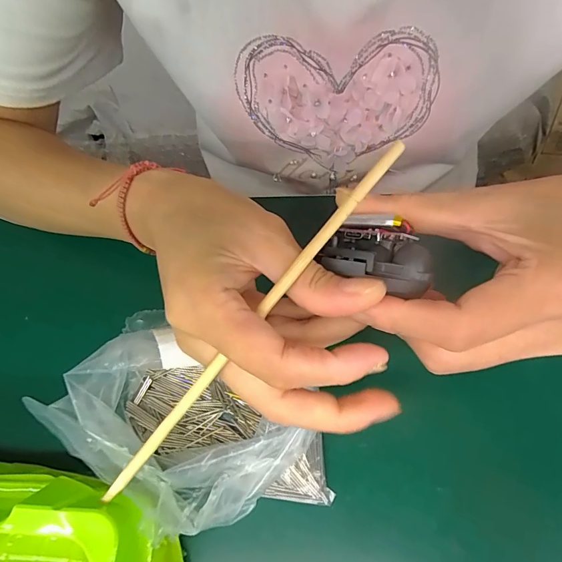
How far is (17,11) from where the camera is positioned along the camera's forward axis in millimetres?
210

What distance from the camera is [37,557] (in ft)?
0.519

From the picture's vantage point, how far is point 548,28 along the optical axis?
21.1 cm

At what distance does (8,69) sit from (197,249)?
195 millimetres

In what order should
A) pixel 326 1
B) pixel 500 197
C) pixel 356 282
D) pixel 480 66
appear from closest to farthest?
pixel 356 282 → pixel 500 197 → pixel 326 1 → pixel 480 66

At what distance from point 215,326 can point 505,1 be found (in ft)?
0.737

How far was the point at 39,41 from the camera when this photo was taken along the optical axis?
0.741 ft

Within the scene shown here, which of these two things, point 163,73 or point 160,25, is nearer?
point 160,25

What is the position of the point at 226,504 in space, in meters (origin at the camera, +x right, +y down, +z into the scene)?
(-0.024, 0.100, 0.170)

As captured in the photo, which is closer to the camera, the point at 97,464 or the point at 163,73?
the point at 97,464

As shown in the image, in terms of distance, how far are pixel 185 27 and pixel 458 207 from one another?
17.8 centimetres

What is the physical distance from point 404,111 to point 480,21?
2.34 inches

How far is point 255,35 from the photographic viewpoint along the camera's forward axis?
22.1cm

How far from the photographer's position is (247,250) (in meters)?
0.159

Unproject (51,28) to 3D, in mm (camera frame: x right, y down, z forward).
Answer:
(-134, -148, 222)

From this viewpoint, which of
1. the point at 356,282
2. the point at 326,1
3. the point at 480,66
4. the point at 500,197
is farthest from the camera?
the point at 480,66

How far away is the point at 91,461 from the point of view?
6.59 inches

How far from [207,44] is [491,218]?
7.28 inches

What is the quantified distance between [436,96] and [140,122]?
29.91 inches

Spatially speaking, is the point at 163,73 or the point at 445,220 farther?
the point at 163,73

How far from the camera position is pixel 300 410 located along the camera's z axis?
153 mm

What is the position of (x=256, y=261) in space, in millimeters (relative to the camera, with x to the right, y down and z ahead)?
(-10, -8, 160)

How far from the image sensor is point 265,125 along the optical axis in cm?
26.7
